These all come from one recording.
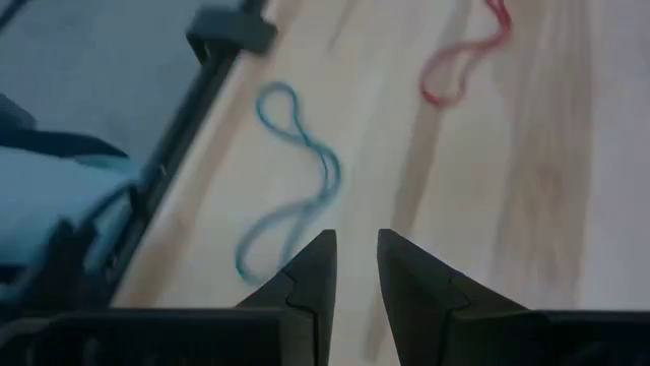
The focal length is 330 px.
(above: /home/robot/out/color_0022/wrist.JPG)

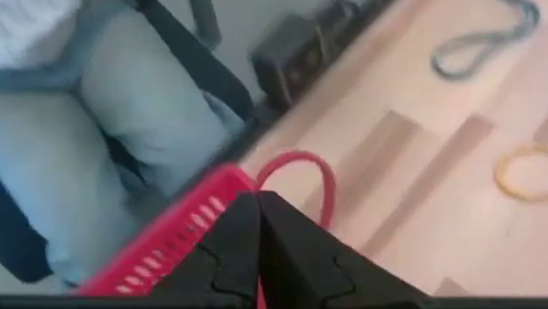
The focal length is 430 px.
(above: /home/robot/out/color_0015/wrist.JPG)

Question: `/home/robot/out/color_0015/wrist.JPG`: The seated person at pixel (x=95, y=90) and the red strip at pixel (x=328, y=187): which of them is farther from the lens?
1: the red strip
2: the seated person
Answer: 2: the seated person

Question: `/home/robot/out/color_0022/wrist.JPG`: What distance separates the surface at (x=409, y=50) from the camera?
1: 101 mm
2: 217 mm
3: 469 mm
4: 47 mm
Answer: 2: 217 mm

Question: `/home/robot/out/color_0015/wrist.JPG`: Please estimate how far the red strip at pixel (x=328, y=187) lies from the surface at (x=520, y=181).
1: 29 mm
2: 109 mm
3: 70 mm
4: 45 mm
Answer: 2: 109 mm

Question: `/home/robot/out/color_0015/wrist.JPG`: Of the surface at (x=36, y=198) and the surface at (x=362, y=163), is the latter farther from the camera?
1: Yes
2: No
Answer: 2: No

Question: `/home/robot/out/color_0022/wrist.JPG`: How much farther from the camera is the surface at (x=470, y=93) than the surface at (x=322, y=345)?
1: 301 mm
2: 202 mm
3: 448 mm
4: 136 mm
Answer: 4: 136 mm

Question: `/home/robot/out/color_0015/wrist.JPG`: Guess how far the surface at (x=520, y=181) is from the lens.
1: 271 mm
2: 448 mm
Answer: 1: 271 mm

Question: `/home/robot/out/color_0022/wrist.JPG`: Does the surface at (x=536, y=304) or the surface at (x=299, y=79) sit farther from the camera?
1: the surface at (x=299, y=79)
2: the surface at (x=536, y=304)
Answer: 1: the surface at (x=299, y=79)

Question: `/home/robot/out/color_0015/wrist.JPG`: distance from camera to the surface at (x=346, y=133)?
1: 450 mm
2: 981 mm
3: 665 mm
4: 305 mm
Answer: 4: 305 mm

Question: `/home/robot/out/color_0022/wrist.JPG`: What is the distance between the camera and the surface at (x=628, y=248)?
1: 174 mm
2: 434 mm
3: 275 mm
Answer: 1: 174 mm

